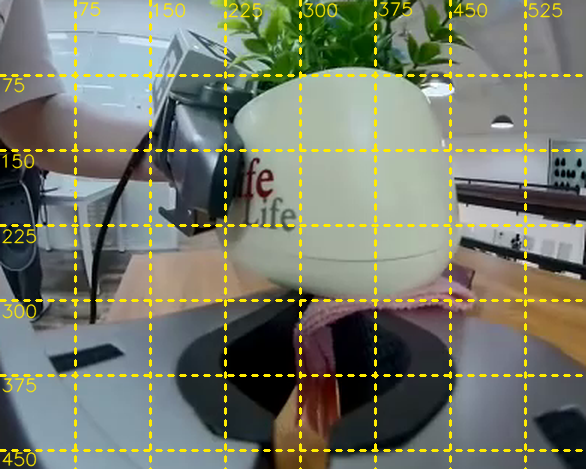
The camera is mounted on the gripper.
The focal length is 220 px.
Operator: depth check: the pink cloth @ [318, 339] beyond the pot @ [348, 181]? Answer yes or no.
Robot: yes
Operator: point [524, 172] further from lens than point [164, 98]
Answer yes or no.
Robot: yes
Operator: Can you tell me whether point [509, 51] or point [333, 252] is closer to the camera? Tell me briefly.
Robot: point [333, 252]
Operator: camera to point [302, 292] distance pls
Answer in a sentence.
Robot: Point [302, 292] sits about 10.6 cm away.
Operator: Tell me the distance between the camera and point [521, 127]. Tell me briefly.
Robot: About 302.2 cm.
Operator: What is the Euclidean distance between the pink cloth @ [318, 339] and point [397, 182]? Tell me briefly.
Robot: Estimated: 7.8 cm.
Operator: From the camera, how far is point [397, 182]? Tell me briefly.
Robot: Somewhere near 8.2 cm.
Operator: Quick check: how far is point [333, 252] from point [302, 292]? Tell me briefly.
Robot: Estimated: 2.8 cm.
